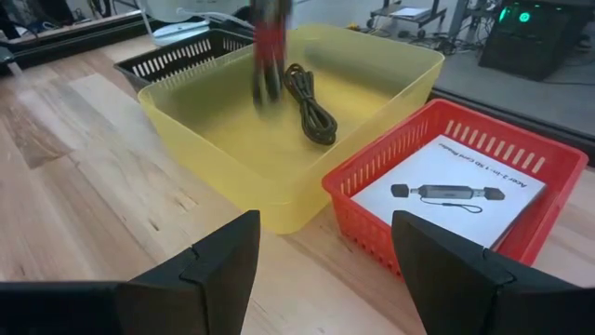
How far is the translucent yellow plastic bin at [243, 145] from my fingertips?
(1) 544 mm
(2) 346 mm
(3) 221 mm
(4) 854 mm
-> (3)
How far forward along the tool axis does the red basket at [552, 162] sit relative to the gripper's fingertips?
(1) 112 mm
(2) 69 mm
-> (1)
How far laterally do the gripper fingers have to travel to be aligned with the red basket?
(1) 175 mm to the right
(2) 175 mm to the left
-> (1)
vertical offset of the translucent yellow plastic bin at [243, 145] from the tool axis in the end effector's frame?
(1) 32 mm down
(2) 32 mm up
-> (1)
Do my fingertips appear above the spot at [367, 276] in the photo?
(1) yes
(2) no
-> (1)
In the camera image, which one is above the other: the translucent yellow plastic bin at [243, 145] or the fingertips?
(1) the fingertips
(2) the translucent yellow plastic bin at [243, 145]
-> (2)
